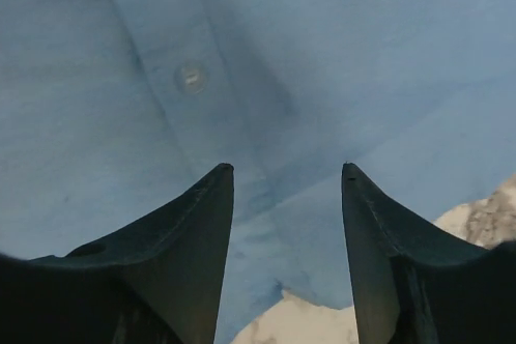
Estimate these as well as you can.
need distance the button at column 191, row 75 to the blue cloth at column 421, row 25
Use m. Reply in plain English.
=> Straight-line distance, the button at column 191, row 75 to the blue cloth at column 421, row 25: 0.11 m.
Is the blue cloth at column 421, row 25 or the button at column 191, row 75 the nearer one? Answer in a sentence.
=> Of the button at column 191, row 75 and the blue cloth at column 421, row 25, the one nearer the lens is the button.
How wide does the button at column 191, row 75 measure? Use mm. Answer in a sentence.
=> A grasp on the button at column 191, row 75 requires a jaw opening of about 13 mm.
